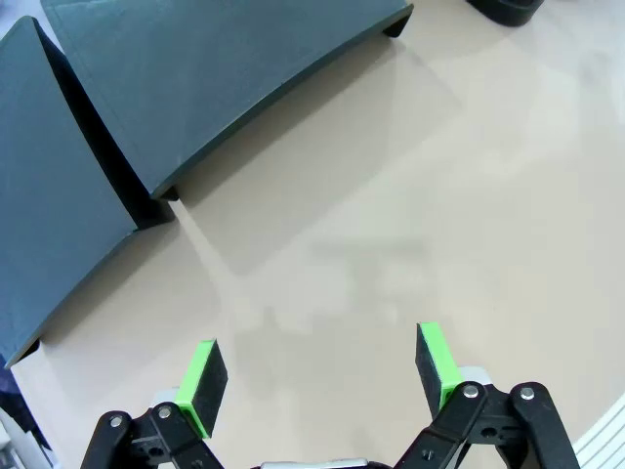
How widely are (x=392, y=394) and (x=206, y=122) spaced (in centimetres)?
21.9

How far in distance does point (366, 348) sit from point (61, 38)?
339 millimetres

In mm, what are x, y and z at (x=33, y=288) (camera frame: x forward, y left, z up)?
(209, 217, -36)

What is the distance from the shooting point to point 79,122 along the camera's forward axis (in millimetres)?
204

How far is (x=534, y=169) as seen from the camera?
0.23 meters

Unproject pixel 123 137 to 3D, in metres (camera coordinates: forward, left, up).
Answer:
(0.202, 0.126, 0.068)

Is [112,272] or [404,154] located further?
[112,272]

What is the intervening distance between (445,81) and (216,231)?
0.702 ft

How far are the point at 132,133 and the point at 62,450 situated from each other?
1.164 feet

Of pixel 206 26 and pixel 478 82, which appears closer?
pixel 206 26

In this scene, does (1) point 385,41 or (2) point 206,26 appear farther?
(1) point 385,41

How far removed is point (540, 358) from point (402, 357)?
108 mm

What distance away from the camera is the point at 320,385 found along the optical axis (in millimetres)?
241

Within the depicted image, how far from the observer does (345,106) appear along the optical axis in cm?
25.7

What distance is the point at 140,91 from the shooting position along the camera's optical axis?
0.20m

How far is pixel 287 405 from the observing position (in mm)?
243

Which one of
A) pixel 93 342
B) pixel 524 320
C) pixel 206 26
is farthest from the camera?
pixel 93 342

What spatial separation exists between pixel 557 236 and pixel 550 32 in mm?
194

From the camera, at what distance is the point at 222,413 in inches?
9.82

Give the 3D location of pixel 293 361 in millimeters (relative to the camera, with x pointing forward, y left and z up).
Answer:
(245, 16, -86)

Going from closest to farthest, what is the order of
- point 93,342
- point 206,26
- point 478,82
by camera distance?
point 206,26 < point 478,82 < point 93,342

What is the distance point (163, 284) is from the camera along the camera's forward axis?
0.27 metres

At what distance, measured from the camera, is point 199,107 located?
0.20 meters
